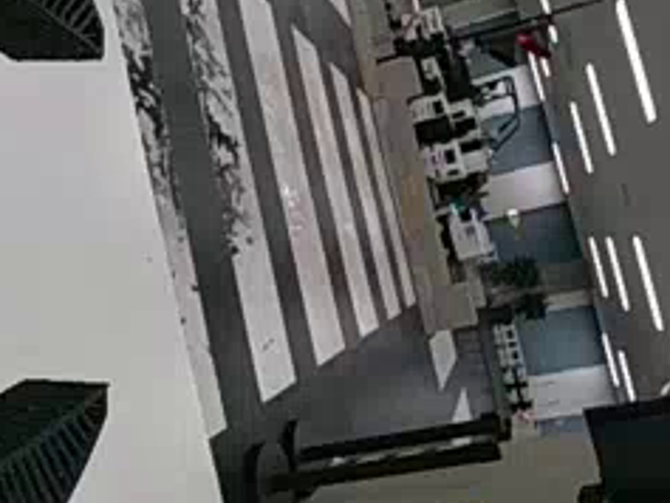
Estimate the distance from the camera to pixel (532, 165). Roughly is fine. -> About 12.5 meters
For this photo, is pixel (380, 176) or pixel (346, 224) closer to the camera? -> Pixel (346, 224)
Does pixel (190, 207) appear deeper in the image than pixel (244, 216)? (yes/no) -> No
Where along the depth axis is pixel (49, 368), counting from the camera? Roughly is fine. -> About 0.5 meters
distance from pixel (346, 224) to pixel (190, 207)? Roughly is fine. -> About 2.2 meters
Straight-line distance, pixel (532, 165) to pixel (117, 128)? Roughly is fine. -> About 12.8 meters
